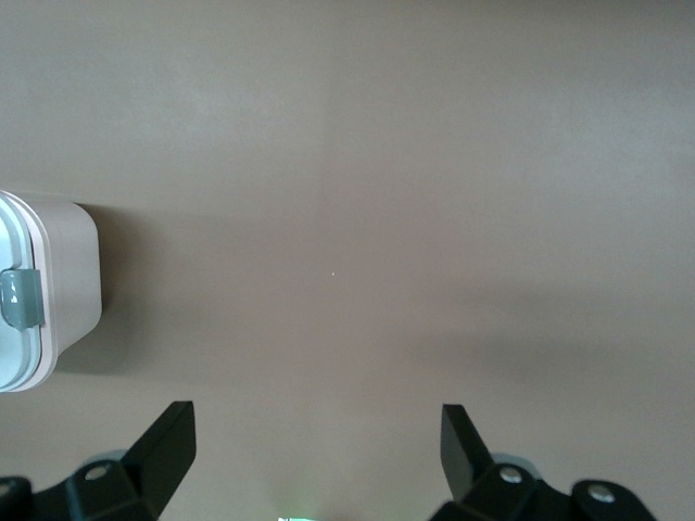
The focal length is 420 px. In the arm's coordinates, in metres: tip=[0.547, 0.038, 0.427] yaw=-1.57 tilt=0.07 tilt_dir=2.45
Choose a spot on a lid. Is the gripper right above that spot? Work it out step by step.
Lid: pixel (20, 281)
Spot straight below the gripper: (353, 252)
Gap right in the picture ≈ -0.337 m
Gap up in the picture ≈ -0.001 m
Picture right, in the arm's axes = (cos(yaw), sin(yaw)) = (cos(-1.57), sin(-1.57)) = (0.001, -1.000)
Picture up, in the arm's axes = (-sin(yaw), cos(yaw)) = (1.000, 0.001)
Move = gap right × picture right + gap up × picture up = -0.337 × (0.001, -1.000) + (-0.001) × (1.000, 0.001) = (-0.001, 0.337) m
Target = tip + move = (0.547, 0.038) + (-0.001, 0.337) = (0.546, 0.375) m
Distance to move = √((-0.001)² + 0.337²) = 0.337 m
Lined up (within 0.02 m)? 0.337 ≥ 0.02, so no
